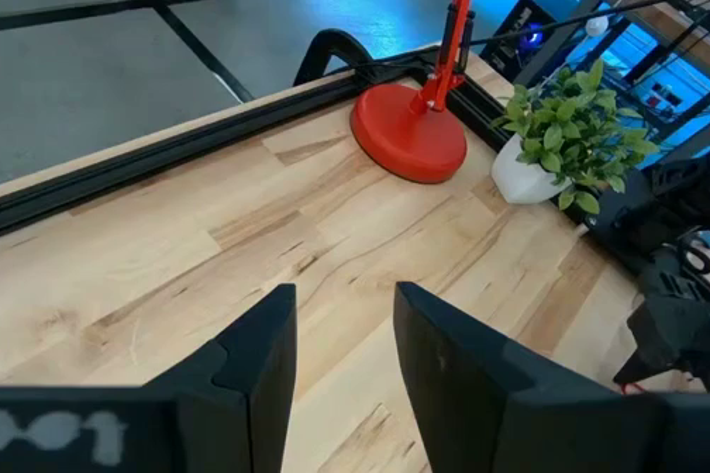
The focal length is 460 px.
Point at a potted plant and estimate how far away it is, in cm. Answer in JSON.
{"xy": [569, 149], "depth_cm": 48.7}
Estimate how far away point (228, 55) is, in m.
1.998
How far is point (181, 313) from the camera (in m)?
0.346
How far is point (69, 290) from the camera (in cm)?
32.8
